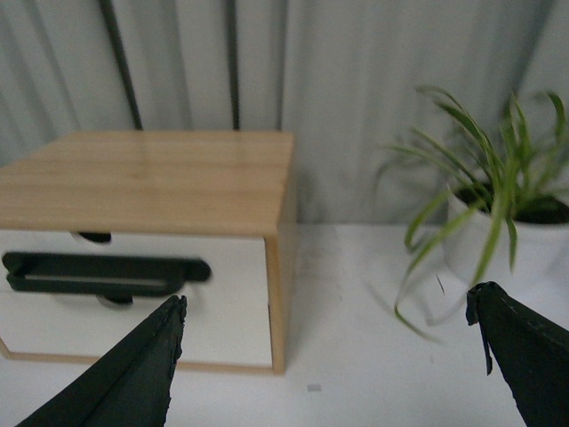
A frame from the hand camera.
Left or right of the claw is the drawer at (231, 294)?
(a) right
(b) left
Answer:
(b) left
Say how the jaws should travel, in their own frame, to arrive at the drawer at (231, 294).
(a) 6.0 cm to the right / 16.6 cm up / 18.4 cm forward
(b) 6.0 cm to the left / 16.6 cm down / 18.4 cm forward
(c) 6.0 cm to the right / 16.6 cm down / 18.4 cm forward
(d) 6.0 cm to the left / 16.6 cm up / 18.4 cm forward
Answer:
(b) 6.0 cm to the left / 16.6 cm down / 18.4 cm forward
